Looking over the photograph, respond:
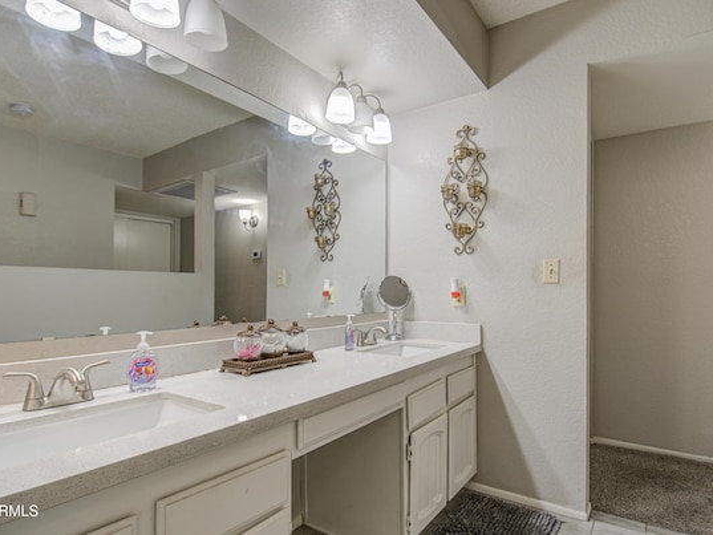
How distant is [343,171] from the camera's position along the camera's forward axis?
227 centimetres

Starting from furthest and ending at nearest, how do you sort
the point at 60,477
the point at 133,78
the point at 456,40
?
the point at 456,40
the point at 133,78
the point at 60,477

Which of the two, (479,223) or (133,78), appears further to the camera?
(479,223)

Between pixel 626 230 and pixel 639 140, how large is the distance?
0.60 meters

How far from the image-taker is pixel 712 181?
7.91 ft

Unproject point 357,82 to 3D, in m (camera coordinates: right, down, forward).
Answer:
(0.01, -0.95, 2.13)

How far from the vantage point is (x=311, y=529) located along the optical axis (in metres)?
1.81

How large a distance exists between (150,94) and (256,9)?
0.53 meters

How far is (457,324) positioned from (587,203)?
87 cm

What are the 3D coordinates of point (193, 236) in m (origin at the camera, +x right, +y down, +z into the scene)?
(-0.59, -0.11, 1.53)

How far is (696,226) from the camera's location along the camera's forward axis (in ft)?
8.07

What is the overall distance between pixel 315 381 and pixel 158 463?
23.6 inches

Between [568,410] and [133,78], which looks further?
[568,410]

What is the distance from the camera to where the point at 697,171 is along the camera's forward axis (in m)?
2.45

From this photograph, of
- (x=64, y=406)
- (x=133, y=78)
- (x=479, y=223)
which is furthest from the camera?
(x=479, y=223)

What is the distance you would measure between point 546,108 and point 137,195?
182 centimetres

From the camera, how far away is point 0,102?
1092 millimetres

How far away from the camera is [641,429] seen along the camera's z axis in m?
2.59

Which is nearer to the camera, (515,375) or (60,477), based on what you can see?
(60,477)

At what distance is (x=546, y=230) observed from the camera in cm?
196

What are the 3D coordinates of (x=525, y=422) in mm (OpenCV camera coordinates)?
(832, 764, 1992)

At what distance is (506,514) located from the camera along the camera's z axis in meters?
1.88

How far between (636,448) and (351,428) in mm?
2337
